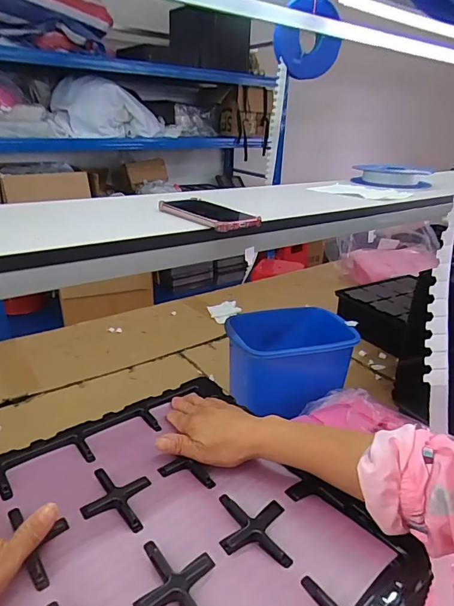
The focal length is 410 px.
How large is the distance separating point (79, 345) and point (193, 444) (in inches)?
33.41

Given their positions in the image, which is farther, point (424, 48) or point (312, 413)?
point (424, 48)

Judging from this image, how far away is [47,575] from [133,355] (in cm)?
83.2

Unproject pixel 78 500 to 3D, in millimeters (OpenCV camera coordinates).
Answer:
(-142, 189, 394)

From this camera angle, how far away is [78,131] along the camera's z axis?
2170 mm

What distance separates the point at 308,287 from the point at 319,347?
3.169 ft

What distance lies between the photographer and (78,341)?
1.206m

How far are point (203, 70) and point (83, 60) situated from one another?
0.813 metres

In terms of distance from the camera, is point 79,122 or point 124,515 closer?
point 124,515

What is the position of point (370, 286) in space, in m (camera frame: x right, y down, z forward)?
(0.488, -0.056, 1.404)

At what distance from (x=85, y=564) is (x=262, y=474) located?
17.8 centimetres

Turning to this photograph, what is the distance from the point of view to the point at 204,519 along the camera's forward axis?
38.0 centimetres

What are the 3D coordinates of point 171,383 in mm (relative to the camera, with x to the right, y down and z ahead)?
(-145, 211, 1079)

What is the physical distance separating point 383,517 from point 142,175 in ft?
8.677

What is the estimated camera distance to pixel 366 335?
122.1 cm

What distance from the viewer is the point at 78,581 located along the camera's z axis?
326mm

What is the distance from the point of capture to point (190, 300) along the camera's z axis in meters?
1.523

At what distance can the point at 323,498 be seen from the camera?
39.4 cm

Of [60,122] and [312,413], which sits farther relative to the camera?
[60,122]

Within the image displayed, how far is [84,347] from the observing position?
1.179 meters

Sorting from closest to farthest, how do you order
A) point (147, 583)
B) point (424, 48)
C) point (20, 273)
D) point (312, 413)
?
point (147, 583) < point (20, 273) < point (312, 413) < point (424, 48)

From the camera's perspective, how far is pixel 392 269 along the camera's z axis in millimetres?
1747

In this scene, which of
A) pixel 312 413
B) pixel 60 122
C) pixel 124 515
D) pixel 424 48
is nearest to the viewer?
pixel 124 515
